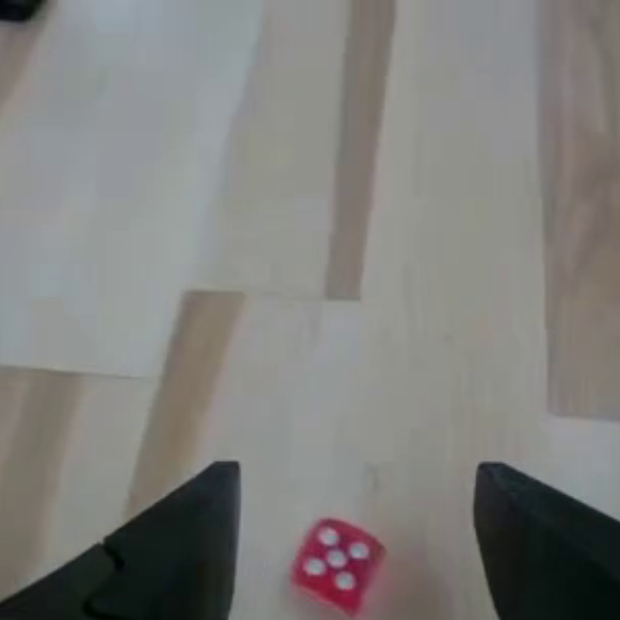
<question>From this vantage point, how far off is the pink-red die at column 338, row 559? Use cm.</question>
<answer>Its depth is about 13.3 centimetres.</answer>
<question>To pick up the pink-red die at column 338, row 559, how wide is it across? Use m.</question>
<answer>0.015 metres</answer>
